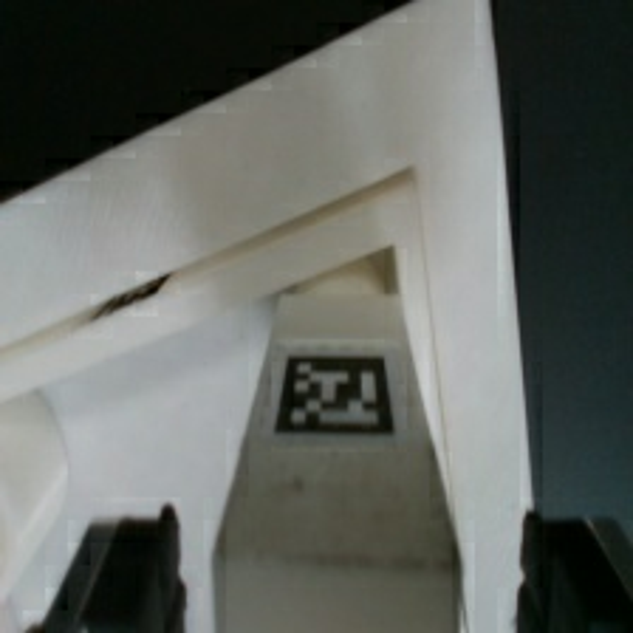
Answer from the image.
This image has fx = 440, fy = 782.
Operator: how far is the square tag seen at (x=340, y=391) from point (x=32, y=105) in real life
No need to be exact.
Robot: Approximately 117 mm.
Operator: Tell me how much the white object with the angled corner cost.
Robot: I can't tell its price from a photo.
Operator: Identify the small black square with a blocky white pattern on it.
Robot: It looks like a fiducial marker, the kind of tag a camera can detect.
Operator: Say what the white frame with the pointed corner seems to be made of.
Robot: It seems to be made of smooth, white plastic.
